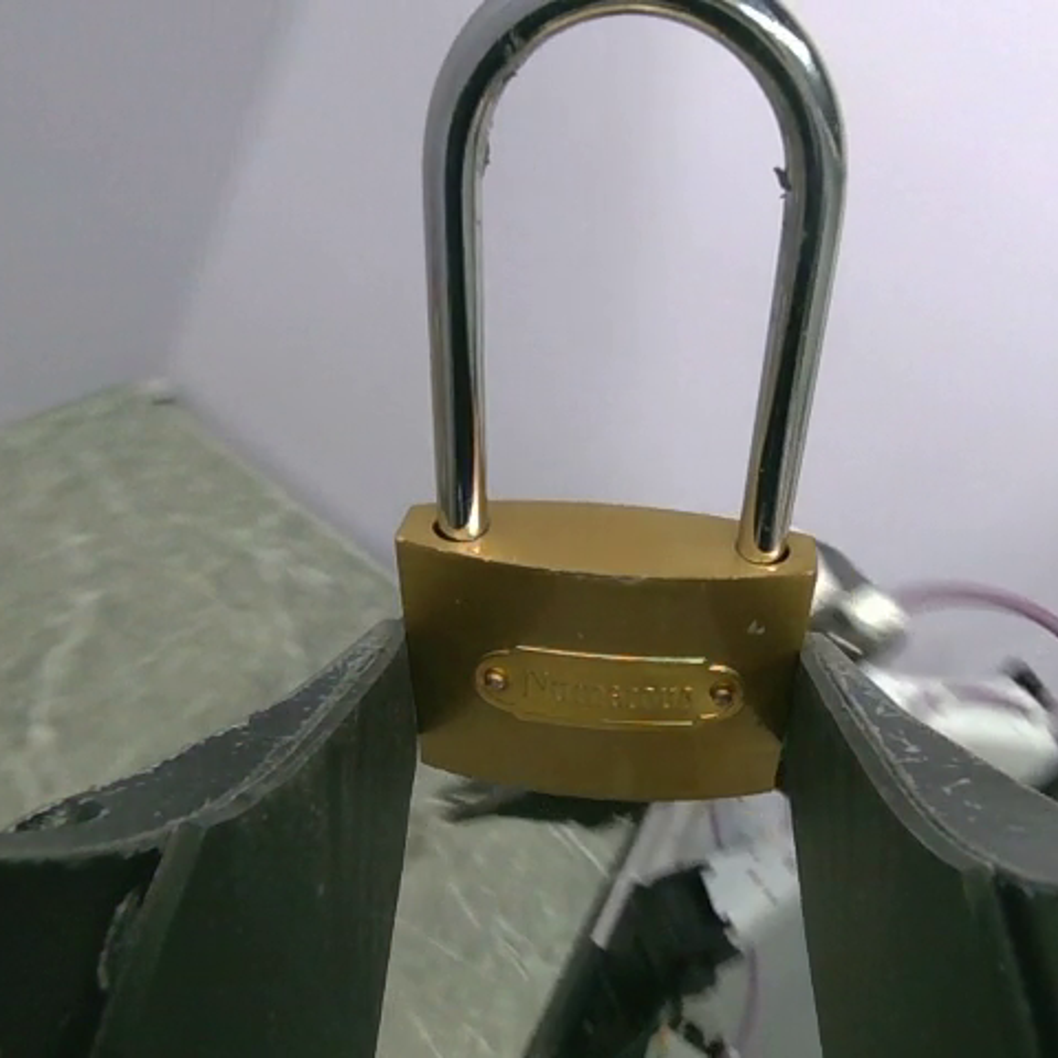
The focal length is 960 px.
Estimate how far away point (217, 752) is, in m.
0.092
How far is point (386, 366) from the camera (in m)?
0.972
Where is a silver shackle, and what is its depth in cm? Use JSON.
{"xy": [483, 42], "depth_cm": 10.0}
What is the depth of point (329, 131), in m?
0.890
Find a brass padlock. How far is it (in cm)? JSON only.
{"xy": [600, 618], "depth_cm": 12.4}
